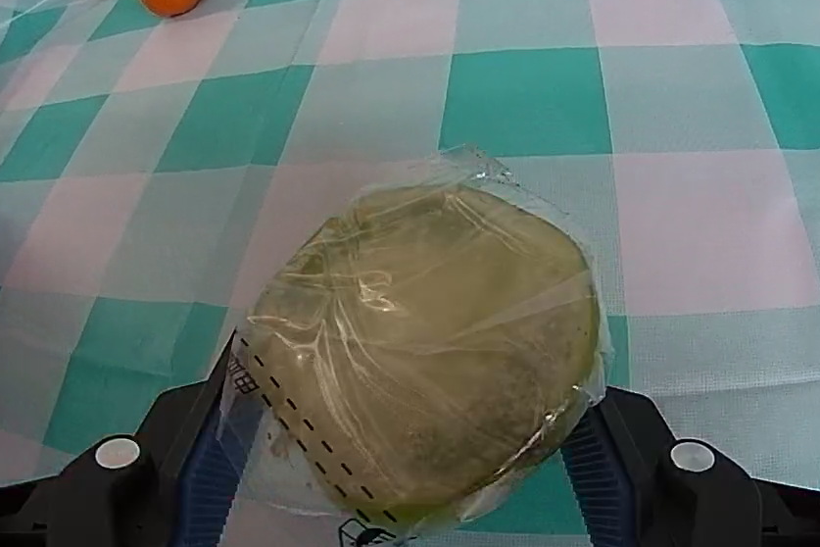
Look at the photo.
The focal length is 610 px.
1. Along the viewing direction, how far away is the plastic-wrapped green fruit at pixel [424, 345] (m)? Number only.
0.088
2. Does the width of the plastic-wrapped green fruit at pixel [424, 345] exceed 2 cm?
Yes
